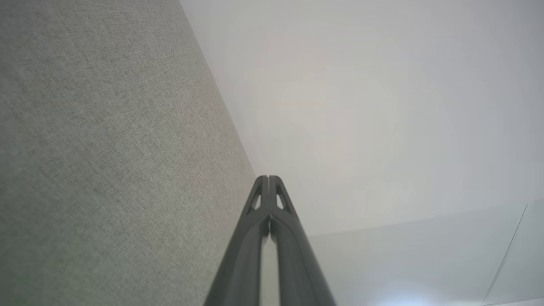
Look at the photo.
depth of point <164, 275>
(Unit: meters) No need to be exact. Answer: Its depth is about 0.18 m.
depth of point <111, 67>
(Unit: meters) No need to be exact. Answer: Its depth is about 0.17 m.
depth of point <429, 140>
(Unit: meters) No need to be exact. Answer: Its depth is about 0.54 m.
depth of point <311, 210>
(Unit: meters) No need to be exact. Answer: Its depth is about 0.76 m.
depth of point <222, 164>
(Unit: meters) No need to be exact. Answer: Its depth is about 0.32 m.
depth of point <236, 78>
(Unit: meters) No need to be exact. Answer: Its depth is about 0.55 m.
